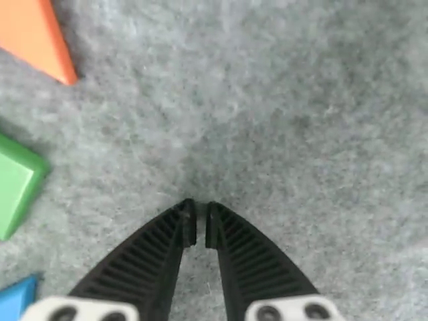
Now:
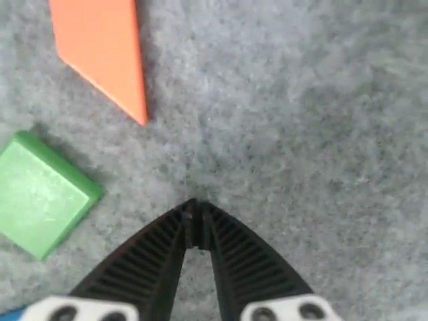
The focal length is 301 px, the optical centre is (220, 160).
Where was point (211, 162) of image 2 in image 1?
[157, 115]
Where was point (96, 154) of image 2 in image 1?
[34, 125]
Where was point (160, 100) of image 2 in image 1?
[86, 55]
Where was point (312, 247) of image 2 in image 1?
[286, 193]
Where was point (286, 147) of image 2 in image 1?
[237, 87]
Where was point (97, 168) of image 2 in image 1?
[39, 139]
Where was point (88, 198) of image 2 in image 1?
[33, 171]
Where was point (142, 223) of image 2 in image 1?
[99, 191]
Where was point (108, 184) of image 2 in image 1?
[54, 155]
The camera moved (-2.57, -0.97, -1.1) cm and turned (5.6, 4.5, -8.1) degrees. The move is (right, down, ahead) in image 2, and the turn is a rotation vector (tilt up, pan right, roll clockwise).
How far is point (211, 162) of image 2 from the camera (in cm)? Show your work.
Match in image 1: (157, 115)
Lens distortion: small
Corrected for the turn = (157, 115) rotated by (-5.6, -4.5, 8.1) degrees = (138, 134)
Disparity in x = 138 − 211 = -73 px
Pixels from centre = 138 − 220 = -82 px
Depth = (focal length × move right − pixels from centre × move ahead) / disparity = (301 × (-2.57) − (-82) × (-1.1)) / (-73) = (-773.57 − 90.2) / (-73) = -863.77 / (-73) = 11.8 cm
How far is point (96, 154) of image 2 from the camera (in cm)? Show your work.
Match in image 1: (34, 125)
Lens distortion: small
Corrected for the turn = (34, 125) rotated by (-5.6, -4.5, 8.1) degrees = (7, 125)
Disparity in x = 7 − 96 = -89 px
Pixels from centre = 7 − 220 = -213 px
Depth = (focal length × move right − pixels from centre × move ahead) / disparity = (301 × (-2.57) − (-213) × (-1.1)) / (-89) = (-773.57 − 234.3) / (-89) = -1007.87 / (-89) = 11.3 cm
